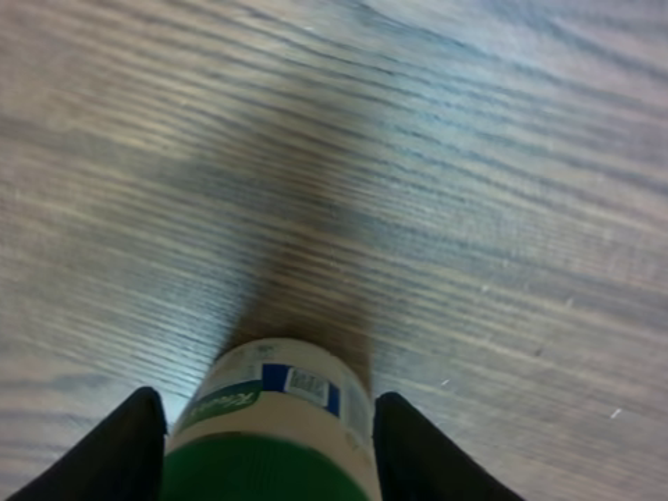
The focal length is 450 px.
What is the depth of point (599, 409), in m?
0.161
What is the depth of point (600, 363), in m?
0.158
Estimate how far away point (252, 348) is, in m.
0.156
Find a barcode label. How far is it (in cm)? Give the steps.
Pixel: (305, 384)
Opposite edges: (288, 378), (328, 394)
Size in the image = √((328 - 288)² + (394 - 378)²) = 43 px
True size ≈ 1.2 cm
Depth = focal length · true size / size in the image = 450 · 1.2 / 43 = 12.6 cm
